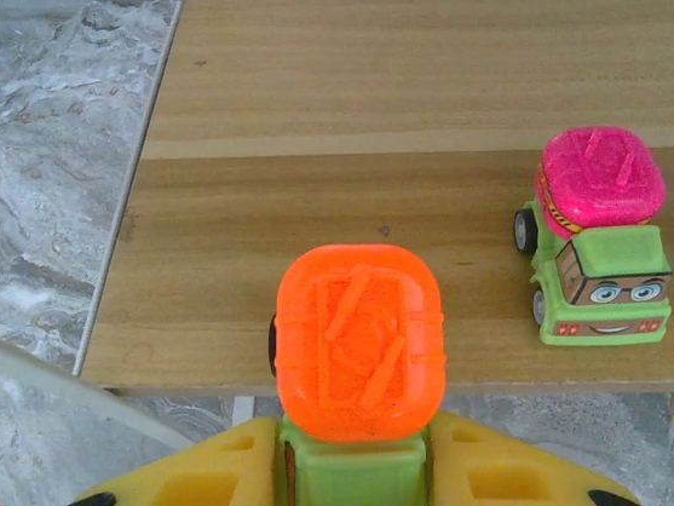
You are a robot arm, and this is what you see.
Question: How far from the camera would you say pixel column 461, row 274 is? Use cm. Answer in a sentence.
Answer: The camera's distance to pixel column 461, row 274 comes out to 13.6 centimeters.

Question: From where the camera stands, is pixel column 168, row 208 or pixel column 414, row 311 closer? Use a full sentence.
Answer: Of pixel column 168, row 208 and pixel column 414, row 311, the shallower in depth is pixel column 414, row 311.

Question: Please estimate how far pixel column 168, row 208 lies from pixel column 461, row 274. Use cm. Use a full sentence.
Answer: The actual distance between pixel column 168, row 208 and pixel column 461, row 274 is close to 9.5 centimeters.

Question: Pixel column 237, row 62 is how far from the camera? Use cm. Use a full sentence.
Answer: Along the camera's viewing axis, pixel column 237, row 62 is 18.8 centimeters out.

